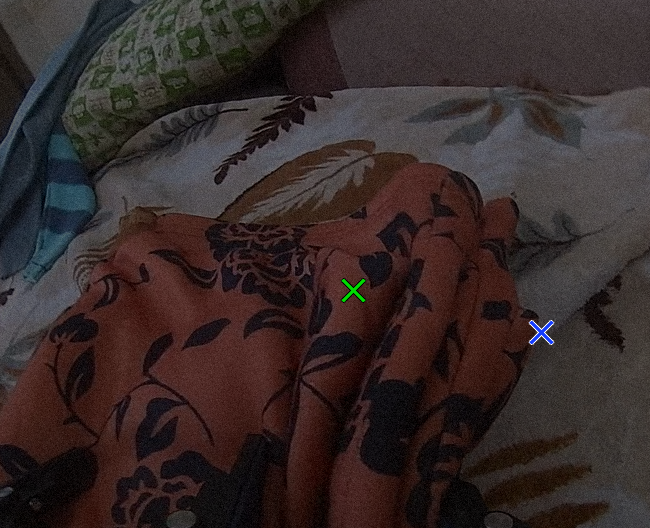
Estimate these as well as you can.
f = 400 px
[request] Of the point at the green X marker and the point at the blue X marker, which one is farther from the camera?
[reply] The point at the blue X marker.
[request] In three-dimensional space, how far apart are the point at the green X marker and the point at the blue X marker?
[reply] 8.8 cm.
